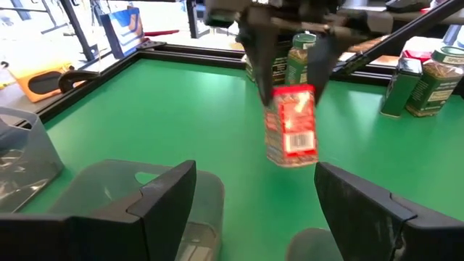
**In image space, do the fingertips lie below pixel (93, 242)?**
No.

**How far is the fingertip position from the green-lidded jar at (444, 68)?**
It's 0.402 m.

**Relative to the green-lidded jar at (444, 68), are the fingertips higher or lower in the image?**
The fingertips are lower in the image.

